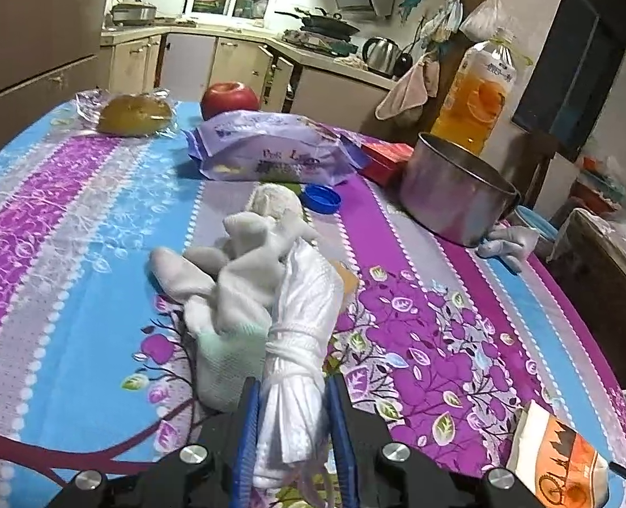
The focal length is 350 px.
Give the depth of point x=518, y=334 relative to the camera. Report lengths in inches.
11 inches
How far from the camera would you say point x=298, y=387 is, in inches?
4 inches
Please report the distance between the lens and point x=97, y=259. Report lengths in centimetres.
20 centimetres
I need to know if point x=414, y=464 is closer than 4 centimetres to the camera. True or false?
false
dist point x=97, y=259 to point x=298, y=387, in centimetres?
18 centimetres
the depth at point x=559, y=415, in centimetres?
22 centimetres
